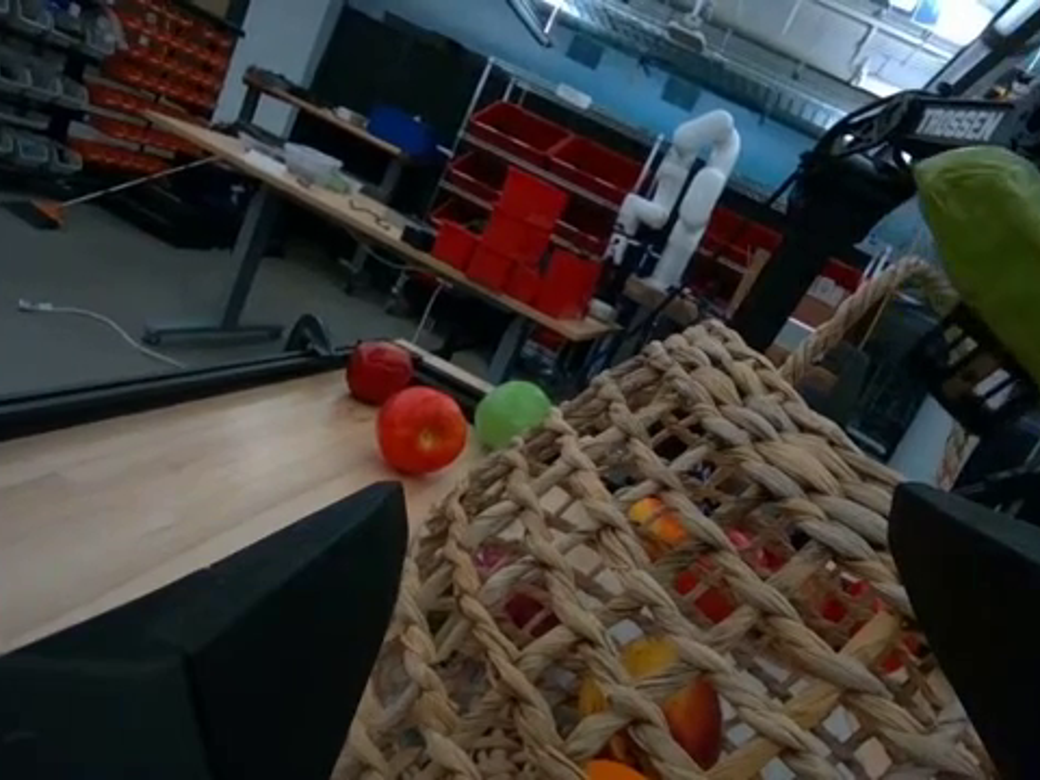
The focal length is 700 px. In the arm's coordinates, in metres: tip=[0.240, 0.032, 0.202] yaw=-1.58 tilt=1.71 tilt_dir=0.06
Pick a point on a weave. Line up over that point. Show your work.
Weave: at (681, 540)
Where the gripper would land: below the picture
Offset right in the picture ≈ 0.020 m
Offset up in the picture ≈ 0.057 m
Picture right, in the arm's axes = (cos(yaw), sin(yaw)) = (cos(-1.58), sin(-1.58)) = (-0.009, -1.000)
Picture up, in the arm's axes = (-sin(yaw), cos(yaw)) = (1.000, -0.009)
Move = offset right × picture right + offset up × picture up = 0.020 × (-0.009, -1.000) + 0.057 × (1.000, -0.009) = (0.057, -0.021) m
Goal = tip + move = (0.240, 0.032) + (0.057, -0.021) = (0.297, 0.011) m
Length of the move = √(0.057² + (-0.021)²) = 0.061 m
Lined up already (within 0.02 m)? 0.061 ≥ 0.02, so no
